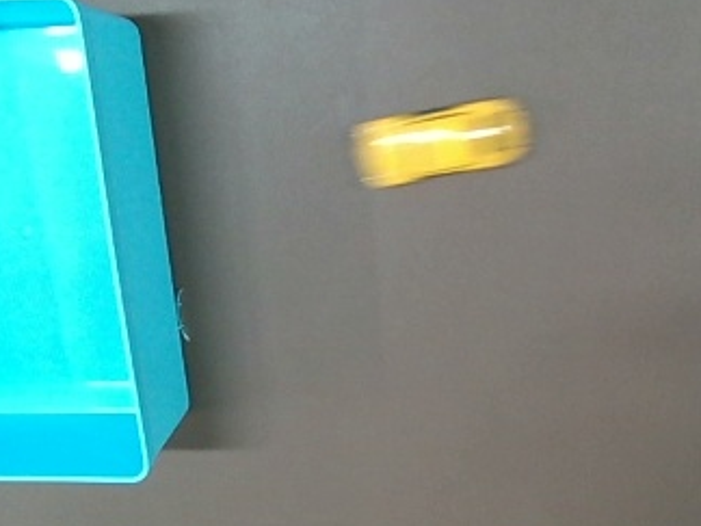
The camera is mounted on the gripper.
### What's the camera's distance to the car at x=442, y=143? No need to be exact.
608 millimetres

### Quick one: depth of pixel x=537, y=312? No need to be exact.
621 millimetres

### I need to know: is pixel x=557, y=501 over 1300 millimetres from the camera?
nope

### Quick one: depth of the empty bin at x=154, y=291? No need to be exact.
645 millimetres

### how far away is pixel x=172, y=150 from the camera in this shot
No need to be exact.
652 millimetres

